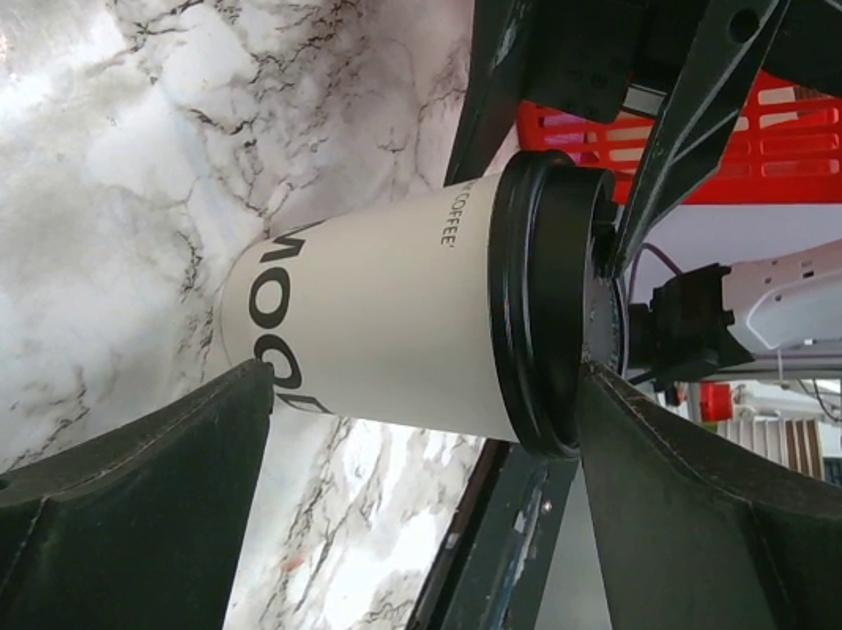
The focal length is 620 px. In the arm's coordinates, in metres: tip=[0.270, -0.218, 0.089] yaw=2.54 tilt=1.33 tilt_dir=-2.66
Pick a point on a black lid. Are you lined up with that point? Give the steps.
Black lid: at (554, 309)
Where the gripper would land if it went straight down: (181, 383)
Offset right in the picture ≈ 0.011 m
Offset up in the picture ≈ 0.016 m
Picture right, in the arm's axes = (cos(yaw), sin(yaw)) = (cos(2.54), sin(2.54)) = (-0.824, 0.566)
Picture up, in the arm's axes = (-sin(yaw), cos(yaw)) = (-0.566, -0.824)
Move = offset right × picture right + offset up × picture up = 0.011 × (-0.824, 0.566) + 0.016 × (-0.566, -0.824) = (-0.018, -0.007) m
New position = tip + move = (0.270, -0.218) + (-0.018, -0.007) = (0.252, -0.225) m
Length of the move = √((-0.018)² + (-0.007)²) = 0.019 m
Lined up (within 0.02 m)? 0.019 < 0.02, so yes
